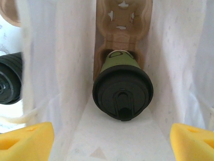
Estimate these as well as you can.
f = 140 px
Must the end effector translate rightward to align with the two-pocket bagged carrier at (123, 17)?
yes
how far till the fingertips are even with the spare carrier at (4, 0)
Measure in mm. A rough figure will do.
~198 millimeters
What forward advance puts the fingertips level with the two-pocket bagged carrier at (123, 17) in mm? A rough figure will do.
~272 millimeters
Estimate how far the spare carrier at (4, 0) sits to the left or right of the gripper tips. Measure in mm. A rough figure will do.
left: 182 millimeters
